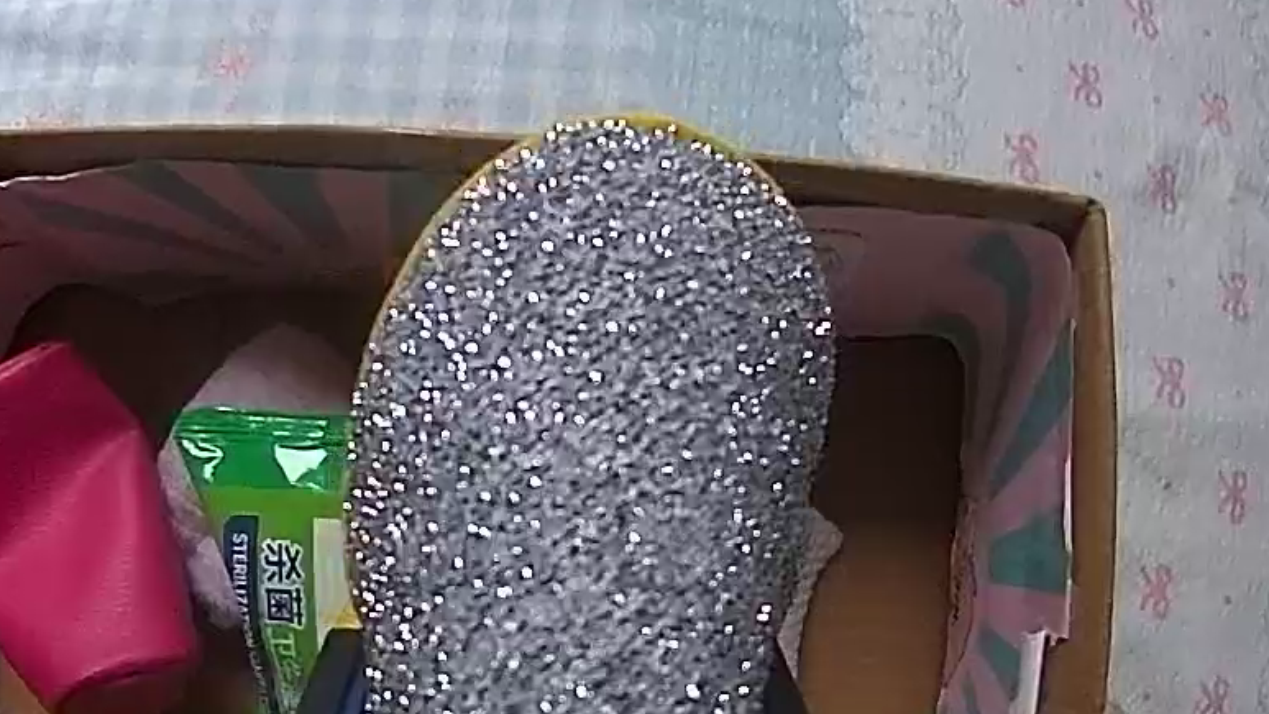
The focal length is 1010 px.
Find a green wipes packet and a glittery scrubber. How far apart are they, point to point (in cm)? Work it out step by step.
Green wipes packet: at (271, 475), depth ≈ 23.1 cm
Glittery scrubber: at (600, 357), depth ≈ 10.1 cm
Gap across the image ≈ 7.2 cm
Depth gap = 23.1 − 10.1 = 13.0 cm
Total distance = √(gap across the image² + depth gap²) = √(7.2² + 13.0²) = 14.9 cm
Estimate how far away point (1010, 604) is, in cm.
20.3
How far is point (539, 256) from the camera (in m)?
0.106
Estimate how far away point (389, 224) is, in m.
0.234
